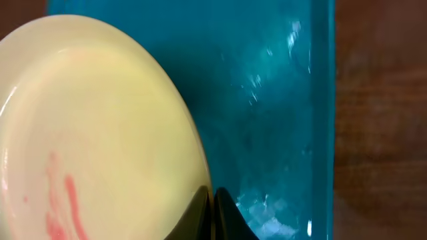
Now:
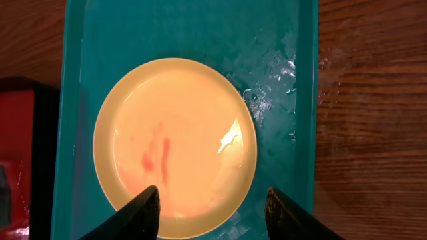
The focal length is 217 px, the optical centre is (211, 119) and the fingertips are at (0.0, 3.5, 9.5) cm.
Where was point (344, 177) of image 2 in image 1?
[362, 187]
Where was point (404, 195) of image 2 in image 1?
[422, 200]
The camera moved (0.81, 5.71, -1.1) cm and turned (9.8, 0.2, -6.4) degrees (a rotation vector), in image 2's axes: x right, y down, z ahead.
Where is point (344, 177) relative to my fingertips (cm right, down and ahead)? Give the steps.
Match in image 1: (362, 187)
Lens distortion: small
Corrected for the turn = (362, 187) rotated by (-9.8, -0.2, 6.4) degrees = (362, 249)
Disparity in y = 249 − 177 = 72 px
Pixels from centre = 249 − 119 = 130 px
Depth = (focal length × move down − pixels from centre × move ahead) ÷ disparity = (217 × 5.71 − 130 × (-1.1)) ÷ 72 = (1239.07 − (-143)) ÷ 72 = 1382.07 ÷ 72 = 19.2 cm
Right of the camera = (x − centre x) × depth ÷ focal length = (344 − 211) × 19.2 ÷ 217 = 11.8 cm
Down from the camera = (y − centre y) × depth ÷ focal length = (177 − 119) × 19.2 ÷ 217 = 5.1 cm
Offset = (right, down, depth) − fingertips = (11.8, 5.1, 19.2) − (0.0, 3.5, 9.5) = (11.8, 1.6, 9.7) cm
Would the fingertips close on that exact spot? no
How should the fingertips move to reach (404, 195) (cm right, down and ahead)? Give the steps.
Match in image 1: (422, 200)
Lens distortion: small
Corrected for the turn = (422, 200) rotated by (-9.8, -0.2, 6.4) degrees = (427, 271)
Disparity in y = 271 − 195 = 76 px
Pixels from centre = 271 − 119 = 152 px
Depth = (focal length × move down − pixels from centre × move ahead) ÷ disparity = (217 × 5.71 − 152 × (-1.1)) ÷ 76 = (1239.07 − (-167.2)) ÷ 76 = 1406.27 ÷ 76 = 18.5 cm
Right of the camera ≈ 16.6 cm
Down from the camera ≈ 6.6 cm
Offset = (right, down, depth) − fingertips = (16.6, 6.6, 18.5) − (0.0, 3.5, 9.5) = (16.6, 3.1, 9.0) cm
Would the fingertips close on that exact spot? no
